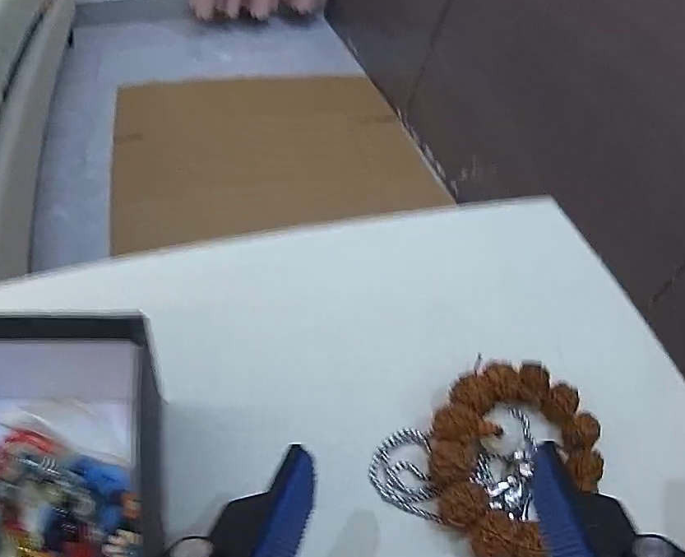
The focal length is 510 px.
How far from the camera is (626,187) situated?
0.644m

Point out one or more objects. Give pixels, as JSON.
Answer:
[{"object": "brown bead bracelet", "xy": [515, 457]}, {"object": "shiny silver chain", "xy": [404, 471]}]

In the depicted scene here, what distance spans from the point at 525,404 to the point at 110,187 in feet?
2.948

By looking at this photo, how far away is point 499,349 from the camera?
246mm

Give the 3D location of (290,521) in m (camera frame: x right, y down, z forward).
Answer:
(-0.012, 0.048, 0.093)

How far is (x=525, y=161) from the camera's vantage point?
838 millimetres

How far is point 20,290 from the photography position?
8.50 inches

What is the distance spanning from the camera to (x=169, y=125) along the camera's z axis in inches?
41.52

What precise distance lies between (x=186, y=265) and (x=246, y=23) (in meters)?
1.516

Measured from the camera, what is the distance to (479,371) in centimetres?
23.5

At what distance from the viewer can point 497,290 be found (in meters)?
0.272

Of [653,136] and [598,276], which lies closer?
[598,276]

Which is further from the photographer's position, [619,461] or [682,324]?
[682,324]

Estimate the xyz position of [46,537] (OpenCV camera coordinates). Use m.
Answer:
(-0.109, 0.086, 0.139)

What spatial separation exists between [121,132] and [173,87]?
220 millimetres

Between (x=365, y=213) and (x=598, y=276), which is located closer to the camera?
(x=598, y=276)

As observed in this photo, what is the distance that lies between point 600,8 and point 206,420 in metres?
0.774

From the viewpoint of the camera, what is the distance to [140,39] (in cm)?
132.3
